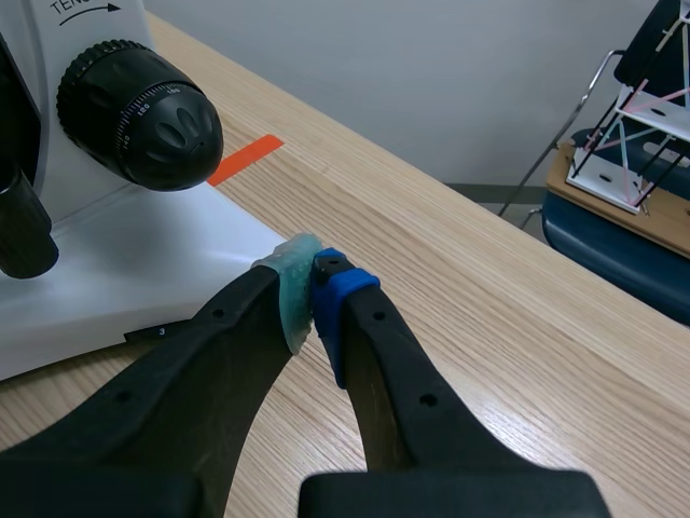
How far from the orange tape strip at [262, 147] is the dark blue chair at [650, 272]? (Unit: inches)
about 29.5 inches
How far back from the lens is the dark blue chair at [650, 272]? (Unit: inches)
about 30.1 inches
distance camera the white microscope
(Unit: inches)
about 8.7 inches
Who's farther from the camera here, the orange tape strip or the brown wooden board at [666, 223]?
the brown wooden board
